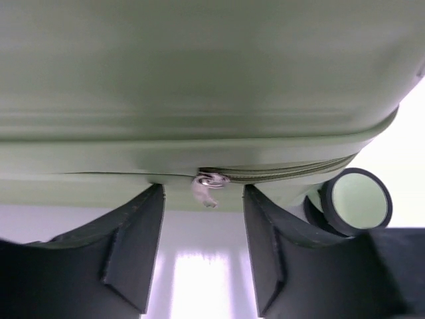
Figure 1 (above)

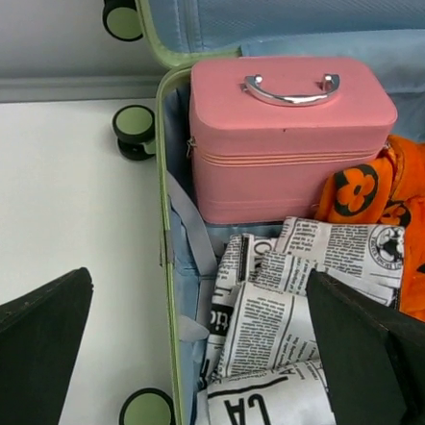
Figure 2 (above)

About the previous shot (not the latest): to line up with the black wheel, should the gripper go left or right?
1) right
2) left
1

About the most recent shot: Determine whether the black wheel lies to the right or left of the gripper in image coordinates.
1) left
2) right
1

